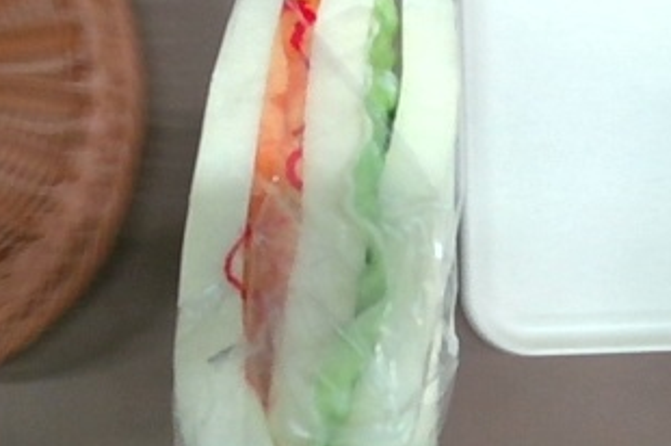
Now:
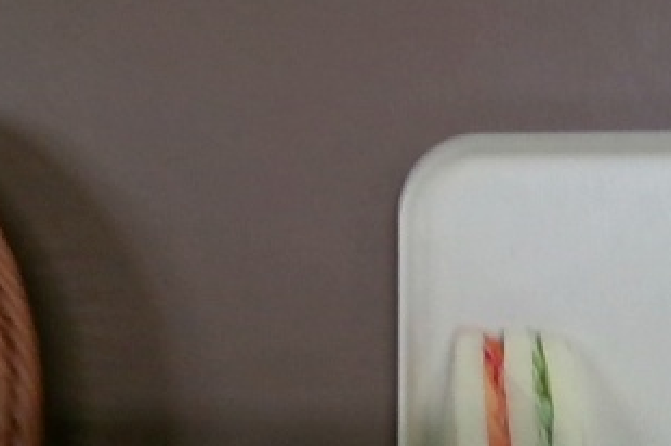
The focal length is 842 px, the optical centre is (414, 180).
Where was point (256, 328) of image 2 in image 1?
out of view
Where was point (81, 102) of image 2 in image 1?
out of view
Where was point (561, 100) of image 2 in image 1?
out of view
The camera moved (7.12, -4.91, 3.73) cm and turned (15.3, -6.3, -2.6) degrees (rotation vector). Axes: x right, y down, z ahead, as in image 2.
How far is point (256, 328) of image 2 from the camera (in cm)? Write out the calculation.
Same point in image 1: out of view, so can't triangulate
Depth by eye ≈ 37.1 cm
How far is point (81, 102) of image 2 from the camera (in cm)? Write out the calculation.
Same point in image 1: out of view, so can't triangulate
Depth by eye ≈ 38.9 cm
